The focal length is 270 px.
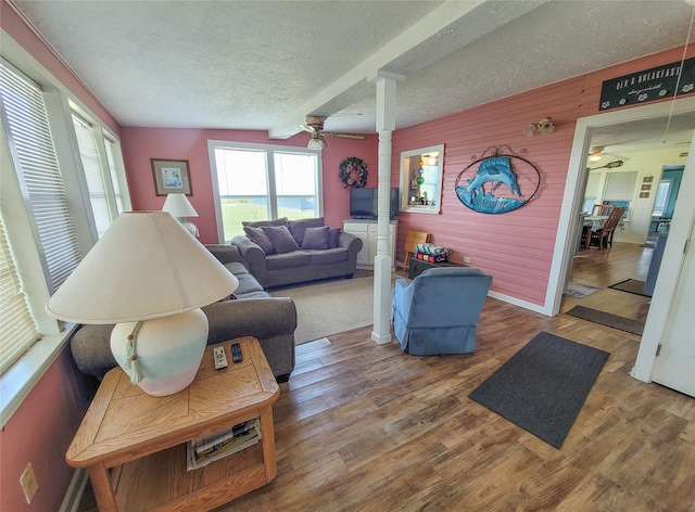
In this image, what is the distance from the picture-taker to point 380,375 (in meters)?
2.10

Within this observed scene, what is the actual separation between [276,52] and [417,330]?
2.39 metres

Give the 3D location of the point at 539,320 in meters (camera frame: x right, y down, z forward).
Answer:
(2.12, 0.71, 2.99)

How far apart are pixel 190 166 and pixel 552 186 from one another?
488 centimetres

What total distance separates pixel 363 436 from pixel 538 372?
1.51 metres

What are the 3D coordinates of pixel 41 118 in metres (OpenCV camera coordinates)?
(-1.87, -0.84, 1.65)

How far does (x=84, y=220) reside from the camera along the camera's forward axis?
6.09 feet

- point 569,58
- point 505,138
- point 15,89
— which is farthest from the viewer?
point 505,138

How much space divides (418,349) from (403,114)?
126 inches

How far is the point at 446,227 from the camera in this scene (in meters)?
4.23

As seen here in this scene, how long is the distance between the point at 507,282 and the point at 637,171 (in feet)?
22.3

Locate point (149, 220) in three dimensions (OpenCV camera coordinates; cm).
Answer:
(-73, -13, 100)

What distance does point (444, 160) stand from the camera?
4.09 metres

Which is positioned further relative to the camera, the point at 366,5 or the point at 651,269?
the point at 651,269

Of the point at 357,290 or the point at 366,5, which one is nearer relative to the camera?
the point at 366,5

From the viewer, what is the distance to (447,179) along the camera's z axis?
4070 mm

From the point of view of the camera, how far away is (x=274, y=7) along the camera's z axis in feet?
4.87

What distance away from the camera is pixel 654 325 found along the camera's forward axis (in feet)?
6.41

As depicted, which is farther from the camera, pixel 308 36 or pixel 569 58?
pixel 569 58

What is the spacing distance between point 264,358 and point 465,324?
1681 mm

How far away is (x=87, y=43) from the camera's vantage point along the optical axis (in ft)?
5.76

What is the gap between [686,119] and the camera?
9.50 feet

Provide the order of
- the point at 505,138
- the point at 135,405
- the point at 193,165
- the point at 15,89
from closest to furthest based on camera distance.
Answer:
the point at 135,405 < the point at 15,89 < the point at 505,138 < the point at 193,165
